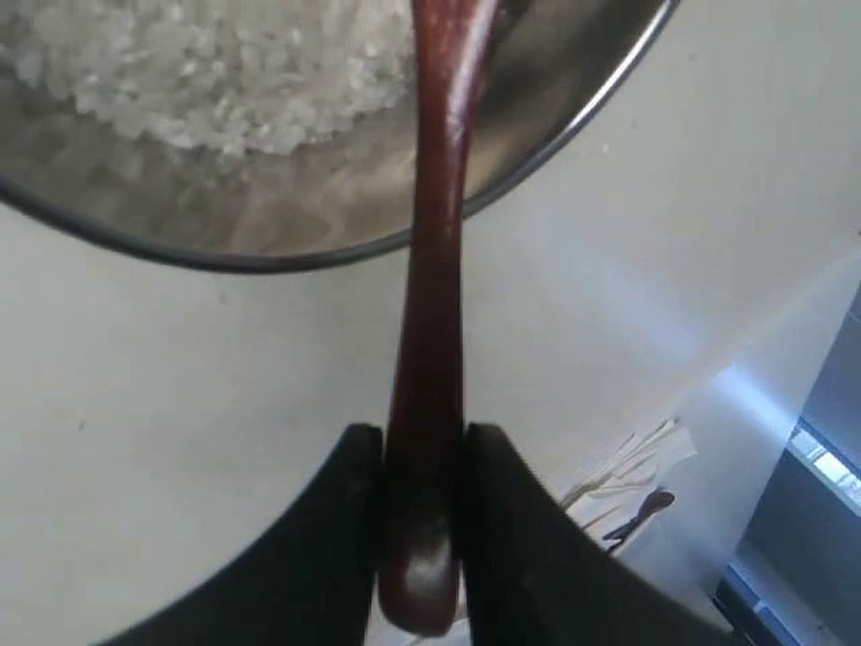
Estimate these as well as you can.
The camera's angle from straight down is 57°.
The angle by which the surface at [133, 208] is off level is 83°.
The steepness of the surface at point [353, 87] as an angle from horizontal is 5°.
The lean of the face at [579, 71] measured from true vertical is 17°.
